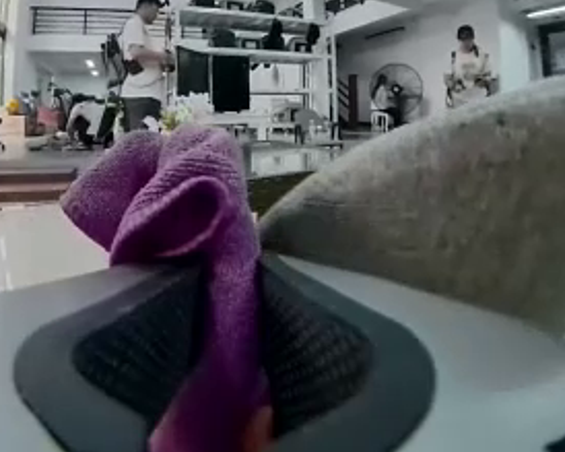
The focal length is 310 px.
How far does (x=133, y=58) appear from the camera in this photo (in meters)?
1.856

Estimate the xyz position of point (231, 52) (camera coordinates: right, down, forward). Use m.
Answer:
(-0.493, -1.724, 2.779)

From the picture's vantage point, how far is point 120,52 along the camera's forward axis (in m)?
1.902

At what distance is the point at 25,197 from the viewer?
230.9 centimetres

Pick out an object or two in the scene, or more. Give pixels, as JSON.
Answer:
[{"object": "cloth", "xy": [231, 312]}]

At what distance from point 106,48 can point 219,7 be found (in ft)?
4.772

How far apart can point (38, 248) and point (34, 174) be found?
139.9 centimetres

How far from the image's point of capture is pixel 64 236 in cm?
186.2

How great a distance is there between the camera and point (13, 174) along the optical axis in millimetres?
2427

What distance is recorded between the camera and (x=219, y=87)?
88.32 inches

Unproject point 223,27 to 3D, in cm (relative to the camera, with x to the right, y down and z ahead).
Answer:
(-66.4, -228.1, 308.8)

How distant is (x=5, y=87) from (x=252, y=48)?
6.258 metres

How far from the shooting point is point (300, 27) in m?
3.226

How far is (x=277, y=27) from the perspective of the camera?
292.2cm
